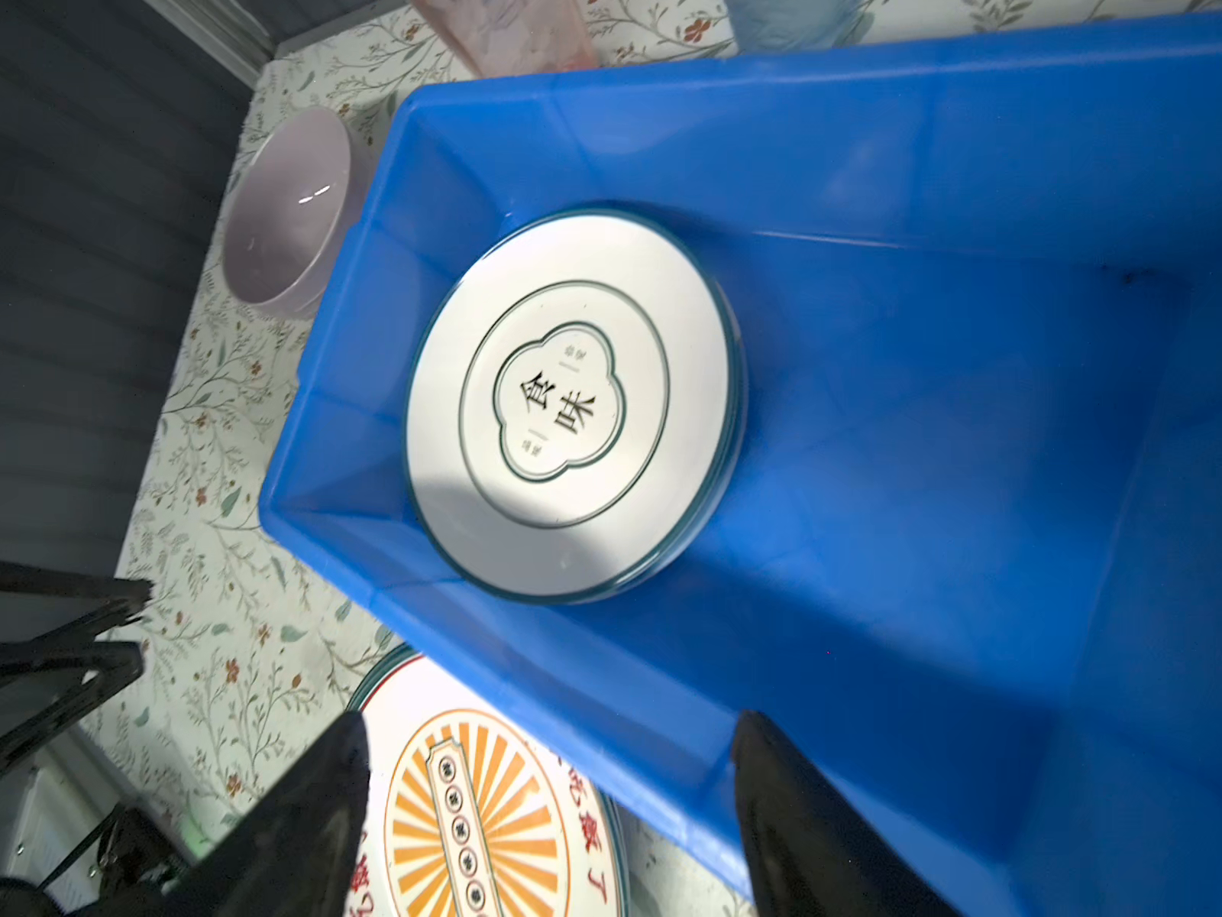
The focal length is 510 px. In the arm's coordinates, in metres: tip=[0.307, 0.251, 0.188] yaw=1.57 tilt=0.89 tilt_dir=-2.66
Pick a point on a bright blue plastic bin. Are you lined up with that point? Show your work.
Bright blue plastic bin: pixel (995, 578)
Where the gripper would land if lowered vertically: (730, 661)
Offset right in the picture: about 0.102 m
Offset up in the picture: about 0.031 m
Picture right, in the arm's axes = (cos(yaw), sin(yaw)) = (cos(1.57), sin(1.57)) = (0.001, 1.000)
Picture up, in the arm's axes = (-sin(yaw), cos(yaw)) = (-1.000, 0.001)
Move = offset right * picture right + offset up * picture up = 0.102 * (0.001, 1.000) + 0.031 * (-1.000, 0.001) = (-0.031, 0.102) m
New position = tip + move = (0.307, 0.251) + (-0.031, 0.102) = (0.276, 0.353) m
Length of the move = sqrt((-0.031)^2 + 0.102^2) = 0.107 m
Lined up (within 0.02 m)? 0.107 >= 0.02, so no
